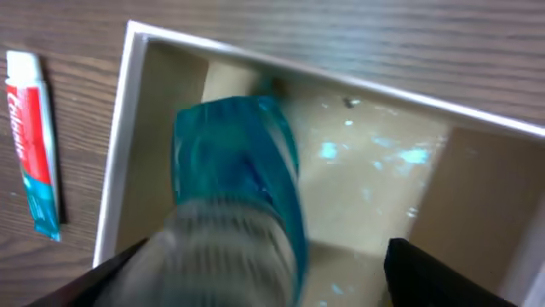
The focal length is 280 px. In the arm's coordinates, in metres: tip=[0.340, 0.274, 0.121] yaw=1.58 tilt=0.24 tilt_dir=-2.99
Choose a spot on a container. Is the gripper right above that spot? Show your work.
Container: at (115, 128)
Spot straight below the gripper: (276, 167)
Gap right in the picture: about -0.064 m
Gap up in the picture: about 0.041 m
Picture right, in the arm's axes = (cos(yaw), sin(yaw)) = (cos(1.58), sin(1.58)) = (-0.009, 1.000)
Picture up, in the arm's axes = (-sin(yaw), cos(yaw)) = (-1.000, -0.009)
Move = gap right * picture right + gap up * picture up = -0.064 * (-0.009, 1.000) + 0.041 * (-1.000, -0.009) = (-0.040, -0.064) m
New position = tip + move = (0.340, 0.274) + (-0.040, -0.064) = (0.300, 0.210) m
Length of the move = sqrt((-0.040)^2 + (-0.064)^2) = 0.075 m
Lined up (within 0.02 m)? 0.075 >= 0.02, so no
